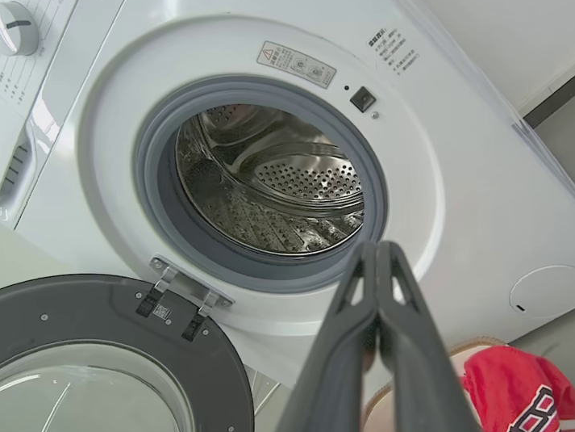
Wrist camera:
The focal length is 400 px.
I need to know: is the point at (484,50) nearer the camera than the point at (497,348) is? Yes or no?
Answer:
no
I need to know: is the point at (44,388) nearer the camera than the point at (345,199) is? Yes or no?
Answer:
yes
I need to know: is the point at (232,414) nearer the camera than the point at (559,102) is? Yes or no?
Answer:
yes
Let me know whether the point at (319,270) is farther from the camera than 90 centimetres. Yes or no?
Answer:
no
